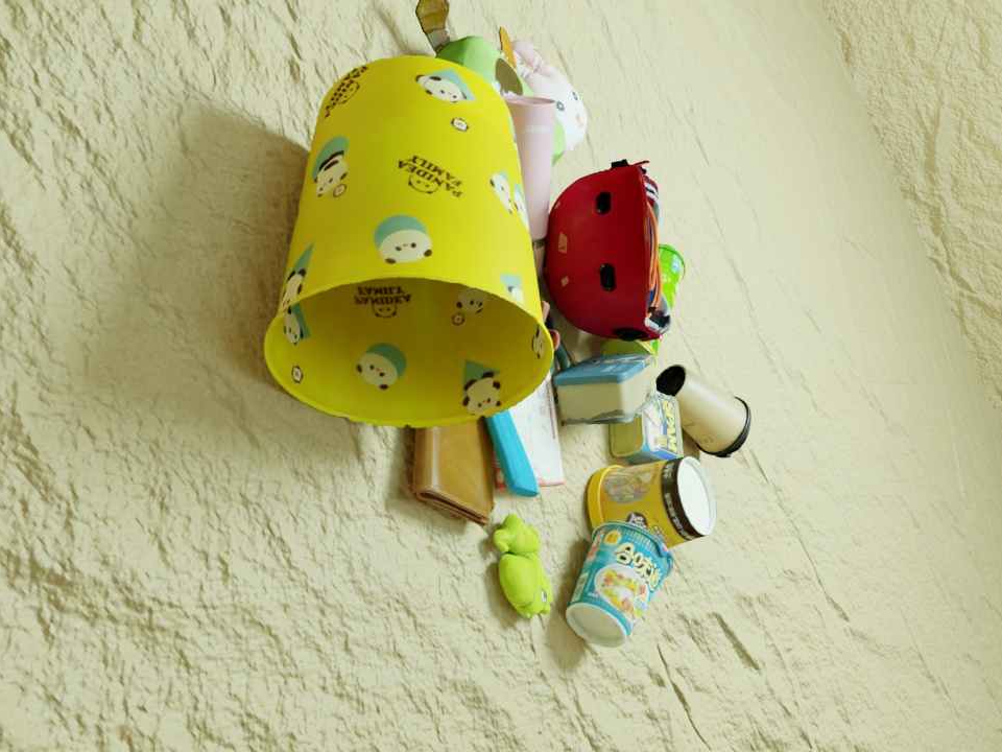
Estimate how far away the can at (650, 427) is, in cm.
121.3
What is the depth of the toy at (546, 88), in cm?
123.6
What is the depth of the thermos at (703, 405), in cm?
132.3
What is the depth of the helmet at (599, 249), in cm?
109.8
